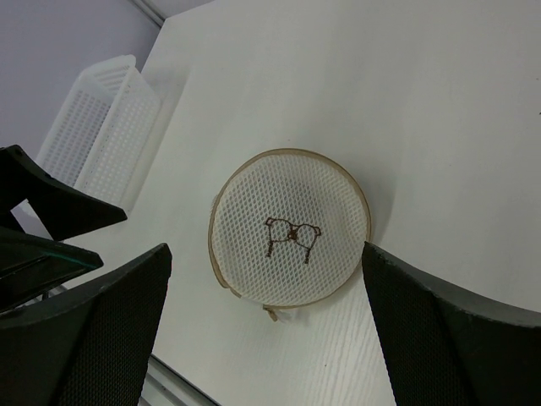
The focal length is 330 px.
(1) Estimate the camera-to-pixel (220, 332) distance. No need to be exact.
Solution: around 41 cm
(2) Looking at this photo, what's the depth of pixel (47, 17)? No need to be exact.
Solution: around 73 cm
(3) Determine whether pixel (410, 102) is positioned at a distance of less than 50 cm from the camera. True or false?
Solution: true
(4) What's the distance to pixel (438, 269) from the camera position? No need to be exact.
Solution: around 30 cm
